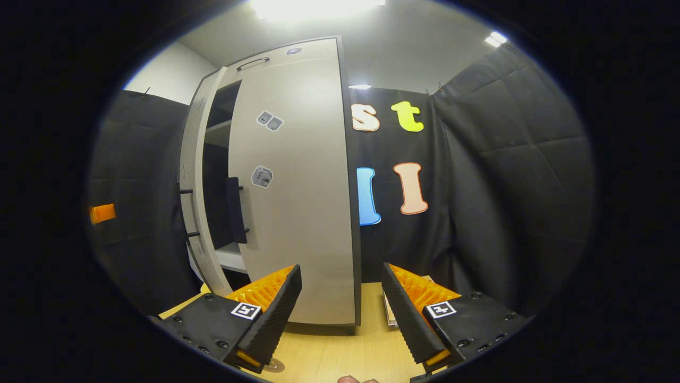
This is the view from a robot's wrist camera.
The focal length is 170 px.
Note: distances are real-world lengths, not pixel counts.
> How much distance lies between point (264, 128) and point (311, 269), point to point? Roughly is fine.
My estimate is 35 cm.
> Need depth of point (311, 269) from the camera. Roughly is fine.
Estimated at 33 cm.
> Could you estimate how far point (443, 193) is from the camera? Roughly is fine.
90 cm from the camera.
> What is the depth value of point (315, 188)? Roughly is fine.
Maybe 31 cm.
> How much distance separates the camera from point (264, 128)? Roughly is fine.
It's about 29 cm away.
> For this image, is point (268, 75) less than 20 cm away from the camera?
no
